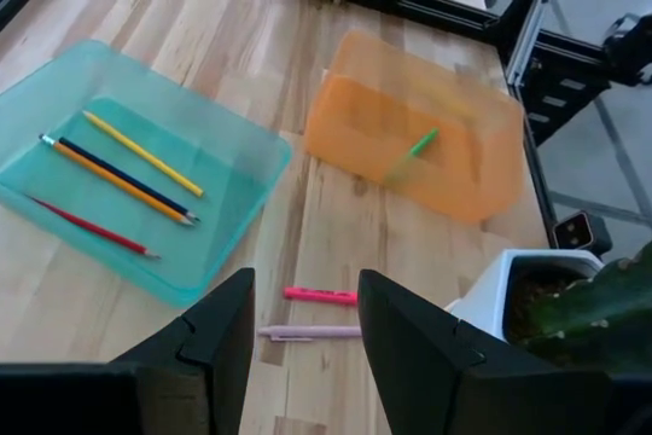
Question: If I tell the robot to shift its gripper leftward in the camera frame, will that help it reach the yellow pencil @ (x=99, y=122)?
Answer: yes

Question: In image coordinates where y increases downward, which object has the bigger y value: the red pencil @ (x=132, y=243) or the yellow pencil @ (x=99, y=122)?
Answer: the red pencil

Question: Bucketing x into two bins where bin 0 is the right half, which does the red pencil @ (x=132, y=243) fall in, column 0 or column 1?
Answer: column 1

